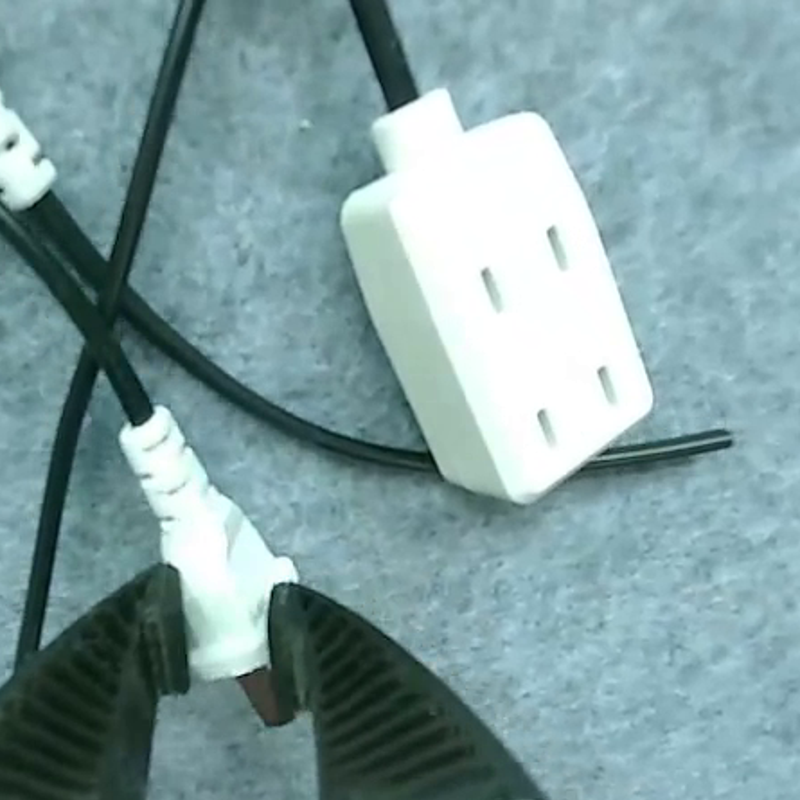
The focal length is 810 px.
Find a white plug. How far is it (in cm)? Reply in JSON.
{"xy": [482, 268], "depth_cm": 11.0}
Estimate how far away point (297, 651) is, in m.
0.108
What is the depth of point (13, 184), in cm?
10.6
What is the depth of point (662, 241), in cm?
13.7
